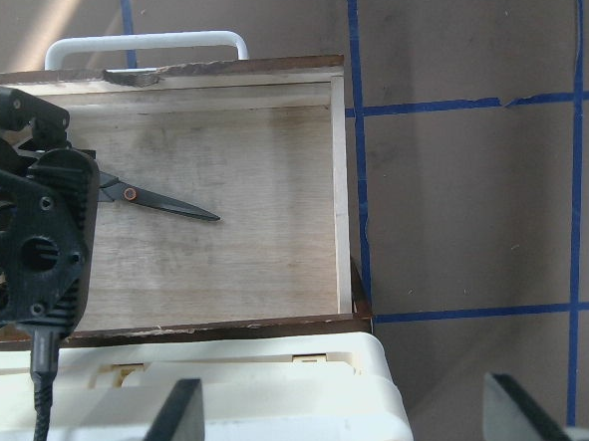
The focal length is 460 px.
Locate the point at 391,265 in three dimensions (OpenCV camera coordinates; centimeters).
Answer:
(10.9, 5.0, 51.9)

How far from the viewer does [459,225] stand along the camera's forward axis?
507mm

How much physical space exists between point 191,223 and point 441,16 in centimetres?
32.9

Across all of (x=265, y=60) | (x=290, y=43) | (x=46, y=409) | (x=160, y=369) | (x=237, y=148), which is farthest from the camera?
(x=290, y=43)

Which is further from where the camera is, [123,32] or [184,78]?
[123,32]

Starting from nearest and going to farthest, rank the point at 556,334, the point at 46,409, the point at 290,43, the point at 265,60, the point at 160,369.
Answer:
1. the point at 46,409
2. the point at 160,369
3. the point at 265,60
4. the point at 290,43
5. the point at 556,334

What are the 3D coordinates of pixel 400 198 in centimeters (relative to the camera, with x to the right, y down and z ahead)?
(11.6, -2.4, 50.6)

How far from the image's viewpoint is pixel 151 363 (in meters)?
0.296

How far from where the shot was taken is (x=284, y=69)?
334mm

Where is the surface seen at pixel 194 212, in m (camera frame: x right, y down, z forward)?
(-0.085, -0.007, 0.397)

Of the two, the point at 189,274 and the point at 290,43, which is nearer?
the point at 189,274

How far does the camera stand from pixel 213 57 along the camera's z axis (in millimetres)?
492

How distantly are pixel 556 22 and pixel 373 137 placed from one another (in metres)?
0.221

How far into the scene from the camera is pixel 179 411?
124 millimetres

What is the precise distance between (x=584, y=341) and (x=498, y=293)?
11.7 centimetres

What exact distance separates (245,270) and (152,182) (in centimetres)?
11.0

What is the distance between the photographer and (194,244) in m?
0.402

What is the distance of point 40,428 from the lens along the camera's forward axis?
0.233 meters

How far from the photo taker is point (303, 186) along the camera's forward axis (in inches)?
15.60

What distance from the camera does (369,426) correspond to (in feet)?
0.726

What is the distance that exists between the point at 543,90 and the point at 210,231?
14.72 inches

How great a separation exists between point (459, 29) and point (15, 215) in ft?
1.448

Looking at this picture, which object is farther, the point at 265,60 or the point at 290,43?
the point at 290,43
